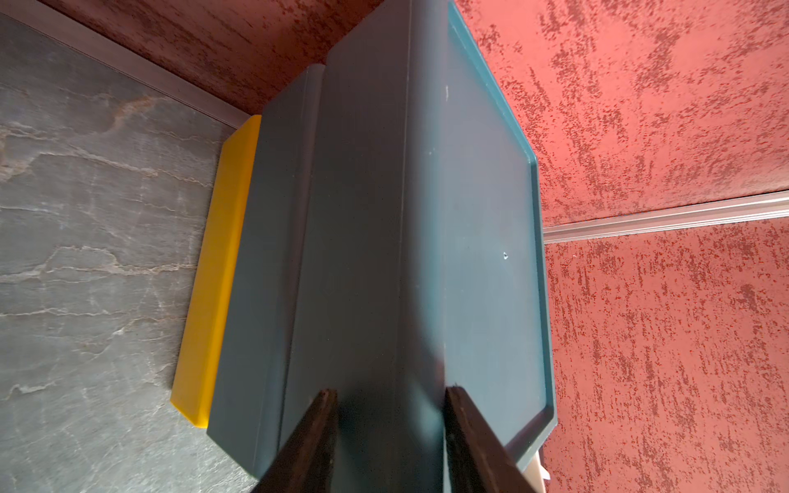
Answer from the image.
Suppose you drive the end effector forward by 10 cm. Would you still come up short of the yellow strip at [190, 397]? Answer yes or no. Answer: No.
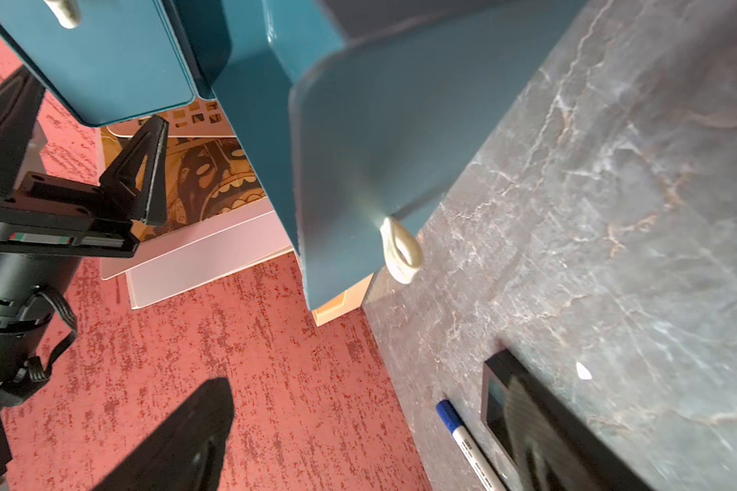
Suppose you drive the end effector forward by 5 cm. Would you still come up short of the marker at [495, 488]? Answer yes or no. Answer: Yes.
